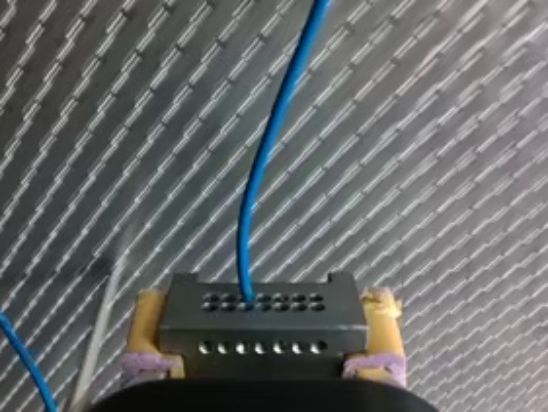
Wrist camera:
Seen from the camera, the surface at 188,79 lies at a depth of 291 millimeters.
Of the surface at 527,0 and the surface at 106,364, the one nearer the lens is the surface at 527,0.
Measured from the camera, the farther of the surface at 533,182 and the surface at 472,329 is the surface at 472,329.
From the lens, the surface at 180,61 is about 285 millimeters away.
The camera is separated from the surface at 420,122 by 304 millimeters.
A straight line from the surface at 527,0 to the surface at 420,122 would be 71 millimeters long.
